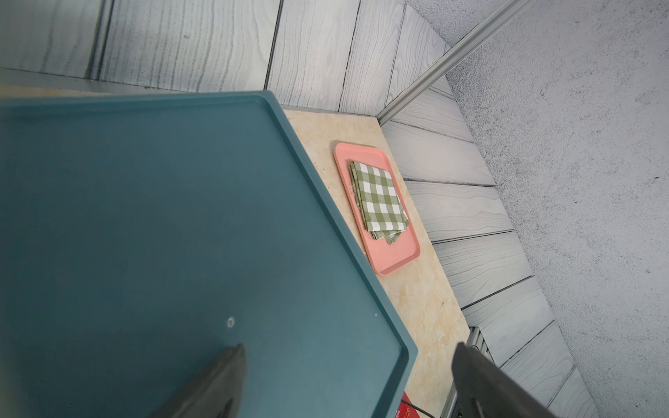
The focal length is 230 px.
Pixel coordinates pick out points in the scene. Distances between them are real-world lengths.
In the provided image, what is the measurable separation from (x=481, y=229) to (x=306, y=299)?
710 millimetres

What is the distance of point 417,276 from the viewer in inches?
24.38

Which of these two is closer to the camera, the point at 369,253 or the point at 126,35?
the point at 126,35

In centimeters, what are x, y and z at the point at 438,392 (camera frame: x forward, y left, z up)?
(53.1, -22.0, -36.8)

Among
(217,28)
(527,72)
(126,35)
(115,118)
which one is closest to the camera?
(115,118)

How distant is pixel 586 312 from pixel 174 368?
0.874 metres

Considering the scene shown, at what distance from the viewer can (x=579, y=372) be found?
2.081 ft

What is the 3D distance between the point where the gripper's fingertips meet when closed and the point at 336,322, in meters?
0.043

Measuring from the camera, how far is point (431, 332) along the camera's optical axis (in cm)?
58.6

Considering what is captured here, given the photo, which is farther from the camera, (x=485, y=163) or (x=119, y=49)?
(x=485, y=163)

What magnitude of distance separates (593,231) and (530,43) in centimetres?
43.8

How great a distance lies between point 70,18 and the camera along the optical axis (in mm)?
227

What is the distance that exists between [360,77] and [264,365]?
583 millimetres

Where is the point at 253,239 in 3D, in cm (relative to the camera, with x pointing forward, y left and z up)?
(12.1, 4.6, -1.0)

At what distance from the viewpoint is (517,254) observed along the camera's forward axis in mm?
655

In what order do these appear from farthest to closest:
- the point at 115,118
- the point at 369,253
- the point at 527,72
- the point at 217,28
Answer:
the point at 527,72 → the point at 369,253 → the point at 217,28 → the point at 115,118

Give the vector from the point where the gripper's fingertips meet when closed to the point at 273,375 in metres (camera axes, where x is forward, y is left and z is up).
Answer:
(0.011, 0.031, -0.016)

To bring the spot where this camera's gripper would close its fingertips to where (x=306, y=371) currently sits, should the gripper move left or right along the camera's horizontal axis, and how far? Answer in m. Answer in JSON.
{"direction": "left", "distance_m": 0.018}

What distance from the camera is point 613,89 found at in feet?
1.586

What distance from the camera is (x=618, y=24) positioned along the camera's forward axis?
461mm

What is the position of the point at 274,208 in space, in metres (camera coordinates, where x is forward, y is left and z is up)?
(0.135, 0.039, 0.006)

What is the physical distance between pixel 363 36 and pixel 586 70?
19.08 inches

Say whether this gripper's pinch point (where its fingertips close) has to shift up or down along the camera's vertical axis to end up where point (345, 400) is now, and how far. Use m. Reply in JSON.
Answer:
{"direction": "down", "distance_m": 0.041}

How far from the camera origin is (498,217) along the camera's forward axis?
66.0cm

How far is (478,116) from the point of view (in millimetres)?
635

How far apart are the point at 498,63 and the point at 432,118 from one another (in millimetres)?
187
